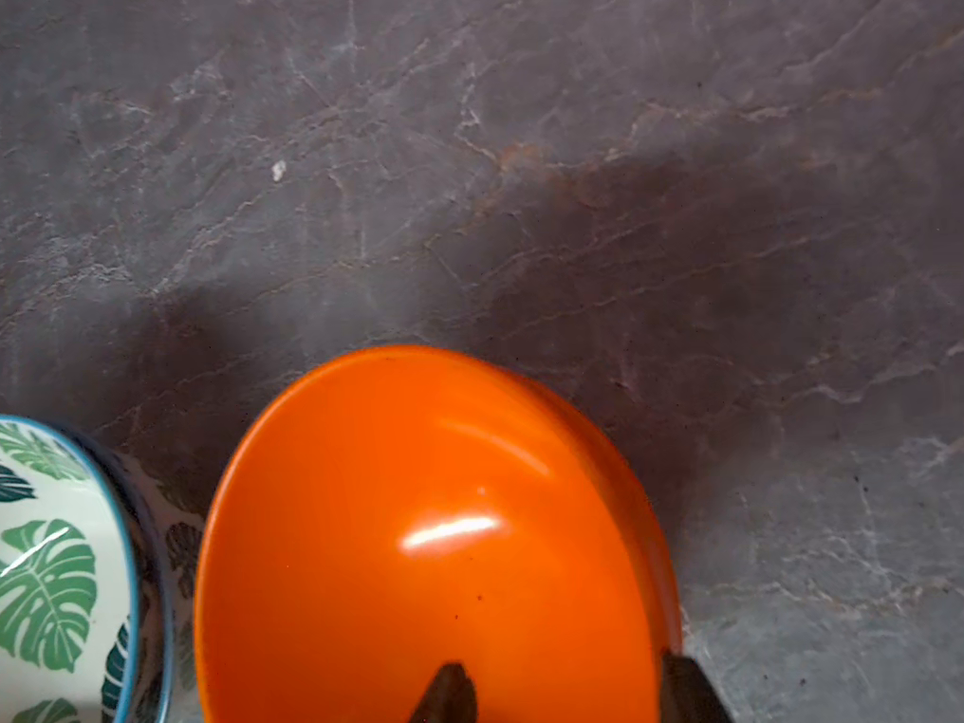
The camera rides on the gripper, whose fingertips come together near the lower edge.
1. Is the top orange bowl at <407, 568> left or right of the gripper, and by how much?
Left by 4.1 cm
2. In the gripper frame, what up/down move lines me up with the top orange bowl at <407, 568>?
Down by 3.9 cm
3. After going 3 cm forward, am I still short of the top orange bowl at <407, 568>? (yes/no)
Yes
